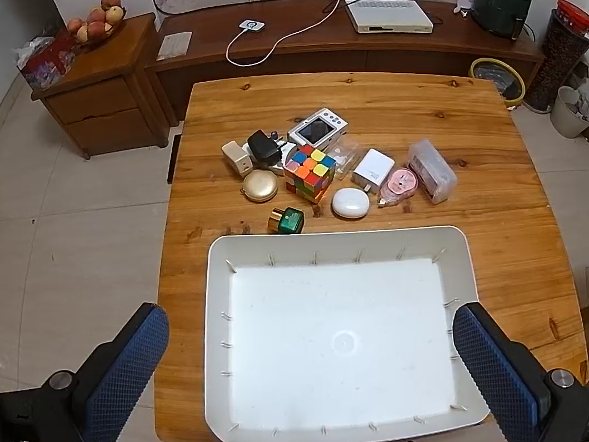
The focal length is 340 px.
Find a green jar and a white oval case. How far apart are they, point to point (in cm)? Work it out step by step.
Green jar: at (286, 221), depth ≈ 44.3 cm
White oval case: at (350, 202), depth ≈ 47.4 cm
Gap across the image ≈ 9.0 cm
Depth gap = 47.4 - 44.3 = 3.1 cm
Straight-line distance = √(gap across the image² + depth gap²) = √(9.0² + 3.1²) = 9.5 cm
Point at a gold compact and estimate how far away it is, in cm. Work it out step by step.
Position in the image: (258, 185)
Edges: (242, 184), (277, 188)
Size in the image = √((277 - 242)² + (188 - 184)²) = 35 px
Physical size ≈ 5.2 cm
Distance from the camera = focal length × physical size / size in the image = 340 × 5.2 / 35 = 50.5 cm
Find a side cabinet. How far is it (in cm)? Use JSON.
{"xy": [101, 98], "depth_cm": 106.5}
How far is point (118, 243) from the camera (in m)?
1.15
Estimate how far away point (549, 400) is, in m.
0.06
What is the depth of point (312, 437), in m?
0.31
